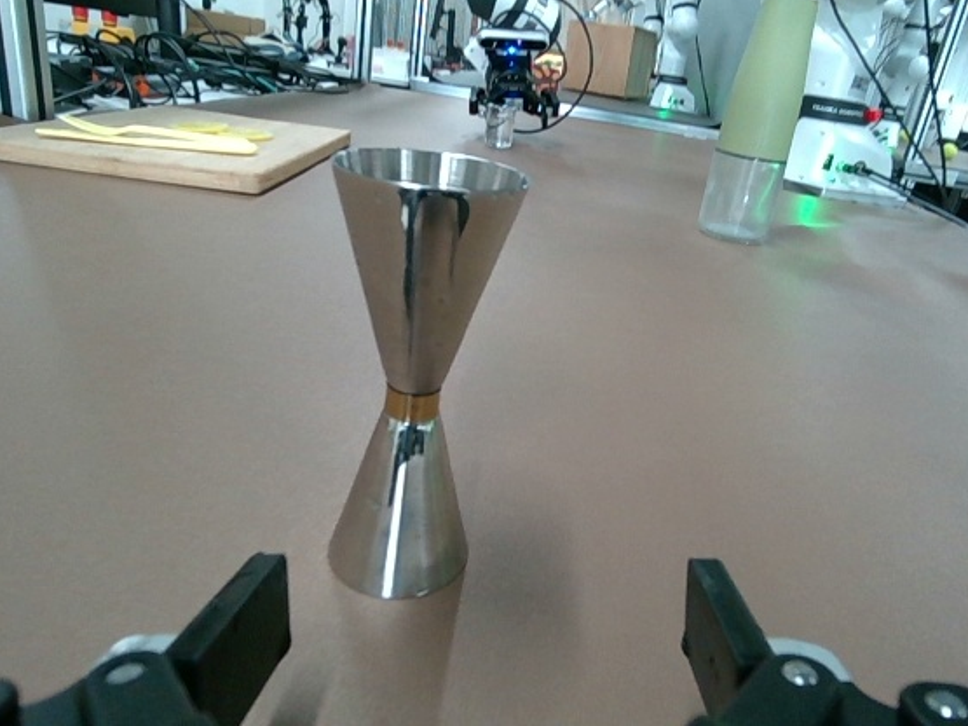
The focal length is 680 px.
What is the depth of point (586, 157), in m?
1.11
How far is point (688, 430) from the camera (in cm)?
29.8
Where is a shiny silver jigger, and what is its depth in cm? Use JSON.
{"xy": [428, 215], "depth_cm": 14.4}
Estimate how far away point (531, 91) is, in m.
1.04
